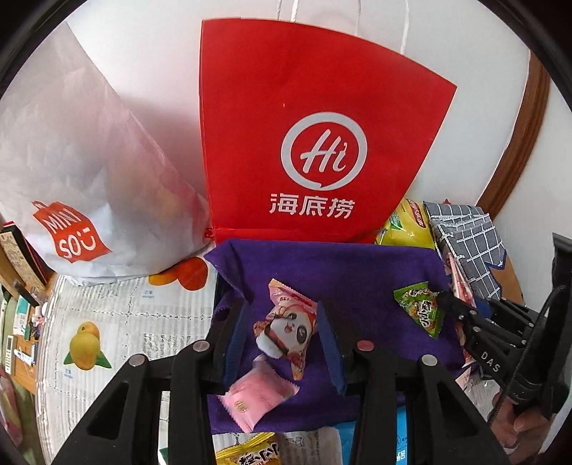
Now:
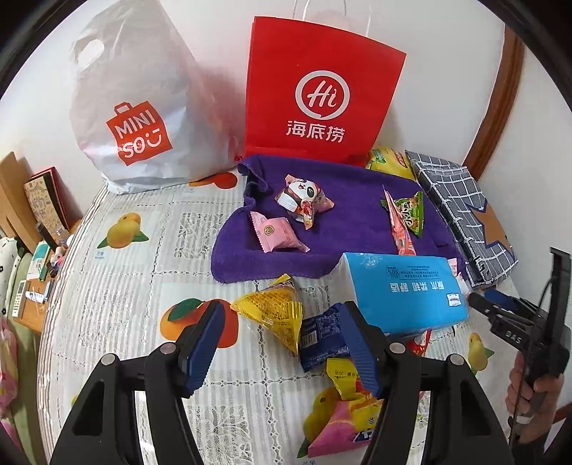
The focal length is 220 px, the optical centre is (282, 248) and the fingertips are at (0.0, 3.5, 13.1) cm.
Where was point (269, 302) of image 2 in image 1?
out of view
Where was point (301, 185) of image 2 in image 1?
[289, 326]
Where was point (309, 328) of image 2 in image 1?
out of view
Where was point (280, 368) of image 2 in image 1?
out of view
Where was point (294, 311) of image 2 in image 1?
out of view
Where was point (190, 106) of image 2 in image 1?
[115, 199]
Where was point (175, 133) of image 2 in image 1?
[108, 237]
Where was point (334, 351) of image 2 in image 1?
out of view
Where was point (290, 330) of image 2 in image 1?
out of view
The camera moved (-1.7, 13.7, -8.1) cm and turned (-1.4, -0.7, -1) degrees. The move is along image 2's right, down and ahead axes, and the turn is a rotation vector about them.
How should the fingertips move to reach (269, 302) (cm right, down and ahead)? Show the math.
Match in image 1: out of view, so can't triangulate
Depth ≈ 17.7 cm
Right of the camera = (x - centre x) · depth / focal length = (269 - 282) · 17.7 / 220 = -1.0 cm
Down from the camera = (y - centre y) · depth / focal length = (302 - 248) · 17.7 / 220 = 4.3 cm
From the fingertips = (right, down, depth) - fingertips = (-1.0, 4.3, 17.7) - (0.0, 3.5, 13.1) = (-1.0, 0.8, 4.6) cm
Between the fingers? no
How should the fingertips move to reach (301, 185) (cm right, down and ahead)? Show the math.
Match in image 1: (289, 326)
Lens distortion: small
Without the rotation = (289, 326) rotated by (1.4, 0.7, 1) degrees = (290, 320)
Shift in y = 320 - 185 = 135 px
Pixels from centre = 320 - 248 = 72 px
Depth = (focal length · move down - pixels from centre · move ahead) / shift = (220 · 13.7 - 72 · (-8.1)) / 135 = (3014 - (-583.2)) / 135 = 3597.2 / 135 = 26.6 cm
Right of the camera ≈ 2.4 cm
Down from the camera ≈ -7.9 cm
From the fingertips = (right, down, depth) - fingertips = (2.4, -7.9, 26.6) - (0.0, 3.5, 13.1) = (2.4, -11.4, 13.5) cm
Between the fingers? no
